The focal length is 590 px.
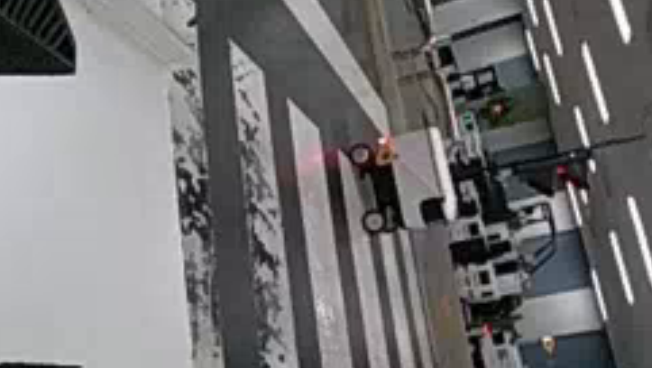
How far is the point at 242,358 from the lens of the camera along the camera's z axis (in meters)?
2.302

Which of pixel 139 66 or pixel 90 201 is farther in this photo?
pixel 139 66

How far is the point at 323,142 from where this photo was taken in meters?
4.179

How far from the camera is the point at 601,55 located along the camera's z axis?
8.075 m

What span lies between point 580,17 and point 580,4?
244 mm

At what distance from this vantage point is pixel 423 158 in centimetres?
462.2

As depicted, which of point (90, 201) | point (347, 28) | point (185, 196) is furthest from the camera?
point (347, 28)

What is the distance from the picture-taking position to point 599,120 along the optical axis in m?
9.089

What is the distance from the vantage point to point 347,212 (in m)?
4.376

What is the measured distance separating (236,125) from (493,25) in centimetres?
1481.9

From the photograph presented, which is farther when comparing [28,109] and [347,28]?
[347,28]

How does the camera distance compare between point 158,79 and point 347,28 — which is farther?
point 347,28

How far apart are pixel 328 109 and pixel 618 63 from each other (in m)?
4.489

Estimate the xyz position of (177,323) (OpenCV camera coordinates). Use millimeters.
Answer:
(-161, 150, 617)

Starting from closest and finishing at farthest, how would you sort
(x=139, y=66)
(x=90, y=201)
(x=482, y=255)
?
(x=90, y=201)
(x=139, y=66)
(x=482, y=255)

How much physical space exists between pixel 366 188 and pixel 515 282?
5.444 metres

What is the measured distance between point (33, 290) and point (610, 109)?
891.0 centimetres

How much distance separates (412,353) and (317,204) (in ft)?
7.513

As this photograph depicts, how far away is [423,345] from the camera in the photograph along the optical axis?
5889 mm

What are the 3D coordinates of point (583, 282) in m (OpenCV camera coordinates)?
(6.046, 2.353, 14.135)

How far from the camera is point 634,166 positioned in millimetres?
7595

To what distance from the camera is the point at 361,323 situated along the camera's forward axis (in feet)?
13.085

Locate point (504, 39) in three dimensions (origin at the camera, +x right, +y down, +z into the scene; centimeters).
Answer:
(469.4, -382.3, 1611.0)
